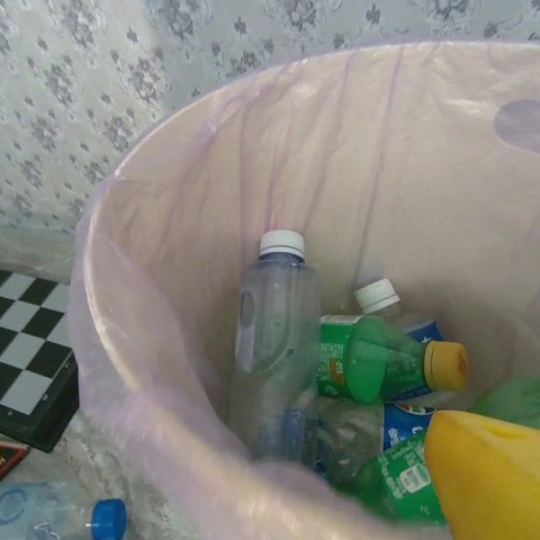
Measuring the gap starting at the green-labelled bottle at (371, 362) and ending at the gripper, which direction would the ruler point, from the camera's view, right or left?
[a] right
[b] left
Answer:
[b]
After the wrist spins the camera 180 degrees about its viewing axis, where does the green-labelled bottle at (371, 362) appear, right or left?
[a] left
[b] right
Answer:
[a]
